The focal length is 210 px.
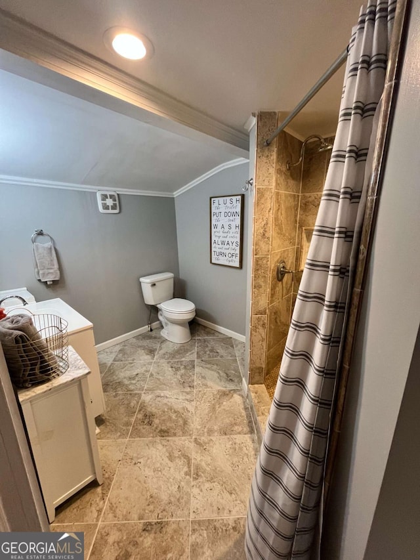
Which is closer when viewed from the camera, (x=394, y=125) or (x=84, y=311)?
(x=394, y=125)

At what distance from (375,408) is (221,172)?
7.63 ft

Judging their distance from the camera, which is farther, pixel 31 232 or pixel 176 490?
pixel 31 232

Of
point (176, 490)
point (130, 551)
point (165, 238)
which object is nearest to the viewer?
point (130, 551)

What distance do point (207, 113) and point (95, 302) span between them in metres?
2.07

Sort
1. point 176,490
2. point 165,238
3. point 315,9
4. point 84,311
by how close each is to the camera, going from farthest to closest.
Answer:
point 165,238 > point 84,311 > point 176,490 > point 315,9

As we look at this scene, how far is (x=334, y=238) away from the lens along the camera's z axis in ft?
1.81

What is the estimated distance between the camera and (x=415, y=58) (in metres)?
0.39

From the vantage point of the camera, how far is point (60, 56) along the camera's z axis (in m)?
0.80

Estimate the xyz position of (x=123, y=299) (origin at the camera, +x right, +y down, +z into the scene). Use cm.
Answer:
(-105, 23, 257)

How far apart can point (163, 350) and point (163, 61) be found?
7.75 ft

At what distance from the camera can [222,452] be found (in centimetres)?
136

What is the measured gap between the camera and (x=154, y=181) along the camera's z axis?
7.64 feet

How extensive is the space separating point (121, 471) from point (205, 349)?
1329mm

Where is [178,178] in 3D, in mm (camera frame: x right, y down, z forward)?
(-357, -1140, 2371)

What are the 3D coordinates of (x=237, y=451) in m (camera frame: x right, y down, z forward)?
(0.18, 1.11, 1.37)

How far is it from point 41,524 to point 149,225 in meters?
2.44

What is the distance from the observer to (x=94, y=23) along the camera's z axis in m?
0.70

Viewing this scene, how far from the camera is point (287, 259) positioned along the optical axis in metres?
1.80

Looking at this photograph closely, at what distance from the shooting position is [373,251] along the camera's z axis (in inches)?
19.3

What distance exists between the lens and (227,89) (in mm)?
1065

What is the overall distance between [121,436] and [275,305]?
1472 millimetres
